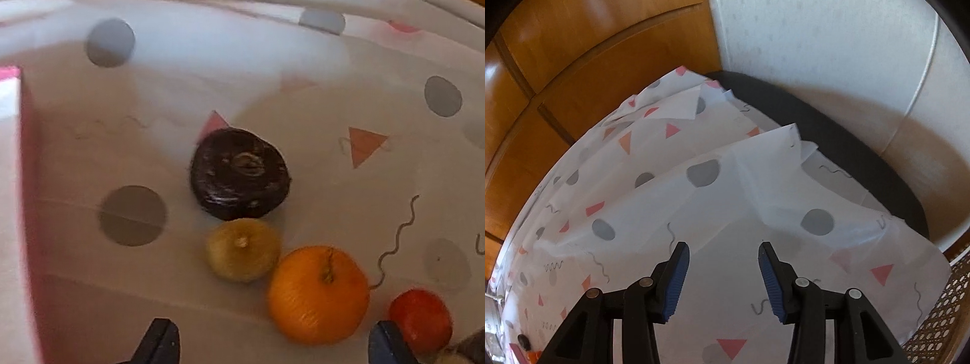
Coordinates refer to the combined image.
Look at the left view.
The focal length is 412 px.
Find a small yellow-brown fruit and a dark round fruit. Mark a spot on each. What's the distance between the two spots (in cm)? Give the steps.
Small yellow-brown fruit: at (243, 250), depth ≈ 15.9 cm
Dark round fruit: at (240, 173), depth ≈ 17.6 cm
Difference in the image plane ≈ 3.2 cm
Depth difference = 17.6 - 15.9 = 1.7 cm
Total distance = √(difference in the image plane² + depth difference²) = √(3.2² + 1.7²) = 3.6 cm
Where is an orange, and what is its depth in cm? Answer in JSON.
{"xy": [317, 295], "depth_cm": 14.5}
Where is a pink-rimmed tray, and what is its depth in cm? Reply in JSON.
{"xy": [20, 155], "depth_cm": 14.5}
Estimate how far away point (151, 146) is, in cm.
19.7
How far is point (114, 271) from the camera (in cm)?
16.1
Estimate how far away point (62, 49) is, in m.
0.210
